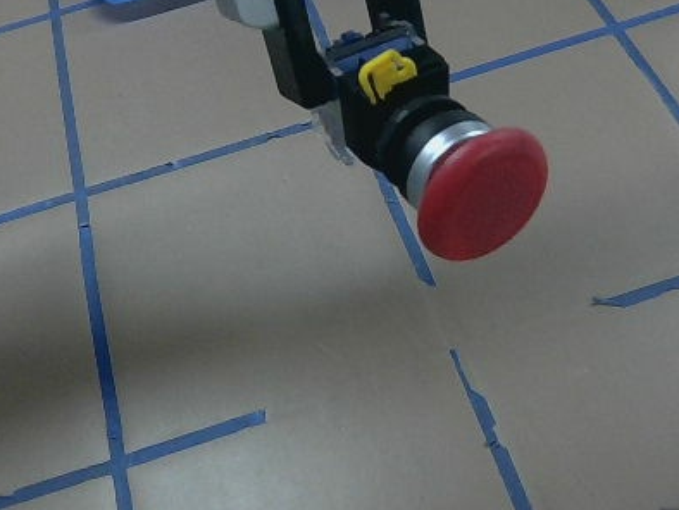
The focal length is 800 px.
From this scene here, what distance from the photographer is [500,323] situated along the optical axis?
0.552 m

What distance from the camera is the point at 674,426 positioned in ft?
1.635

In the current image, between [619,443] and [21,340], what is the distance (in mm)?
425

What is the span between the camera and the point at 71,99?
72.1cm

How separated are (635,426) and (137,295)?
0.361 m

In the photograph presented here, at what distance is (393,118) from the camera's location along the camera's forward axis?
24.3 cm

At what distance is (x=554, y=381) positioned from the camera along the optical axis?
524 mm

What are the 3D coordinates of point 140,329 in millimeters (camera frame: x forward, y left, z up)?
(586, 145, -55)

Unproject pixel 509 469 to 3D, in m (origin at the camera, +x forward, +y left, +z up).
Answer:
(0.499, -0.106, -0.134)

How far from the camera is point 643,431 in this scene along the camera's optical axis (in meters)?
0.500

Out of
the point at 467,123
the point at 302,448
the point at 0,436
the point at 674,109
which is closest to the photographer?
the point at 467,123

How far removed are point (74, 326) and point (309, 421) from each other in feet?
0.641

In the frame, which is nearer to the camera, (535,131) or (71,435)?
(71,435)

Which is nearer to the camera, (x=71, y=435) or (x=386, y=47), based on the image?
(x=386, y=47)

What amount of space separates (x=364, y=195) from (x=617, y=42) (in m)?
0.259

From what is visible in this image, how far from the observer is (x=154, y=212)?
641mm

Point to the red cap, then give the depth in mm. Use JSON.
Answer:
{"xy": [479, 188], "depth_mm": 230}

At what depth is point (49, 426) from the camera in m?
0.557
